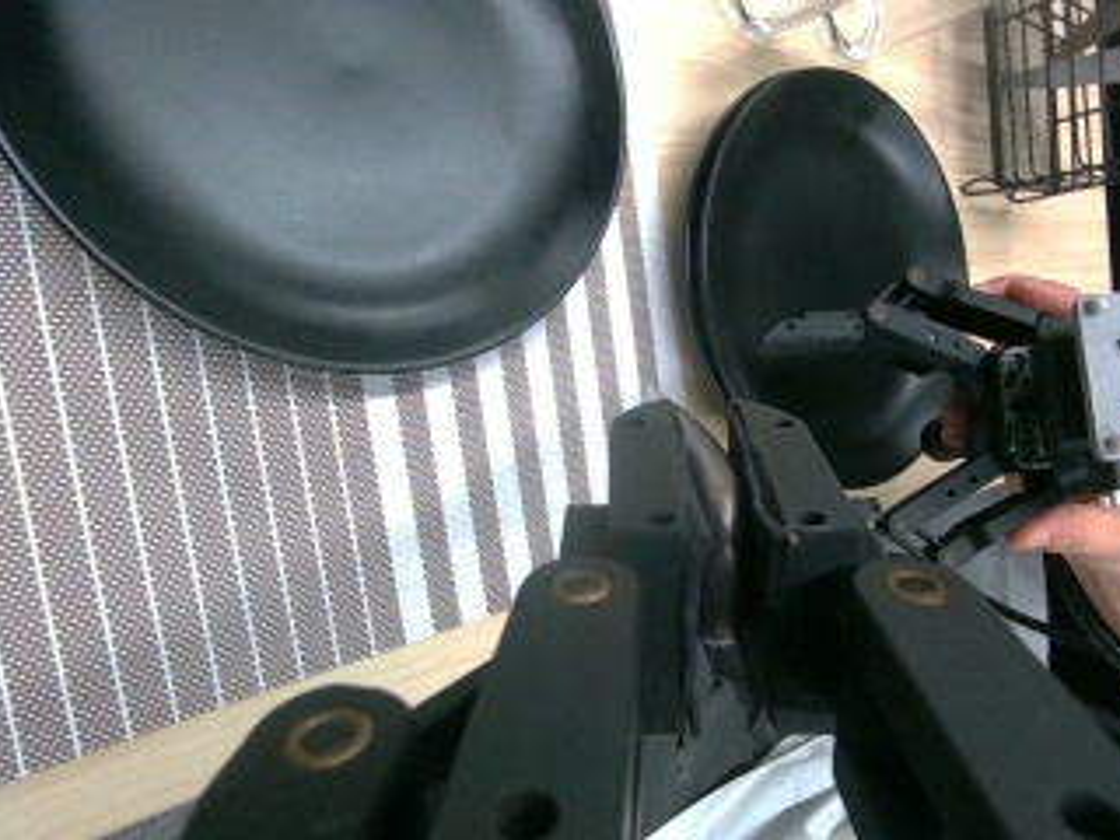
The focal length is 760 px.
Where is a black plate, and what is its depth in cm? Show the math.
Pixel: (330, 166)
Opposite edges: (29, 185), (617, 185)
Span in the image = 617 - 29 = 588 px
Actual span ≈ 19.1 cm
Depth = focal length * actual span / span in the image = 760 * 19.1 / 588 = 24.7 cm
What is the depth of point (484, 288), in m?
0.29
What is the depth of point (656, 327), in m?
0.36
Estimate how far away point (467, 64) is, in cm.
29.2
